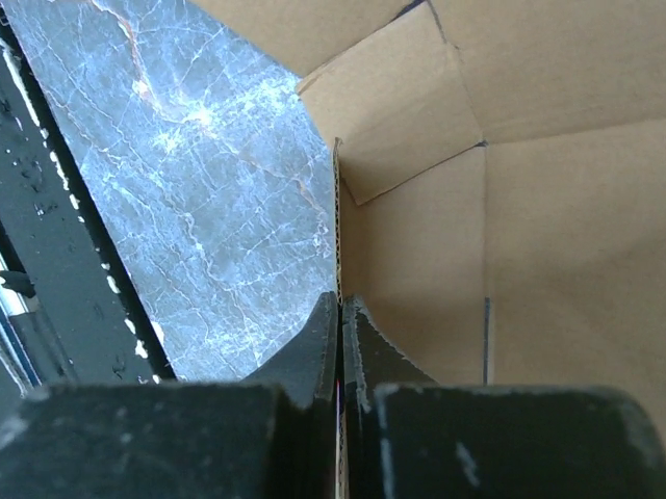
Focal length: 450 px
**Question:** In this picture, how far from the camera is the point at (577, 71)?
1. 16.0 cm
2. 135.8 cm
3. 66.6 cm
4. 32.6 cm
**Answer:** 1

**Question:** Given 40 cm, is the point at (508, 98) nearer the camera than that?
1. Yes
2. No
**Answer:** 1

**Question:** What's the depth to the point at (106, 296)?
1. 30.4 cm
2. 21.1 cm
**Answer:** 2

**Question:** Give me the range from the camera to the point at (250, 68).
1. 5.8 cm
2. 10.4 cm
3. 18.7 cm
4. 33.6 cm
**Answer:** 3

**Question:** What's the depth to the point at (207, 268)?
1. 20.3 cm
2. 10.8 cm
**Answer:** 1

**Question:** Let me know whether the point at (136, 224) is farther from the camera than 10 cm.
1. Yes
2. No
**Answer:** 1

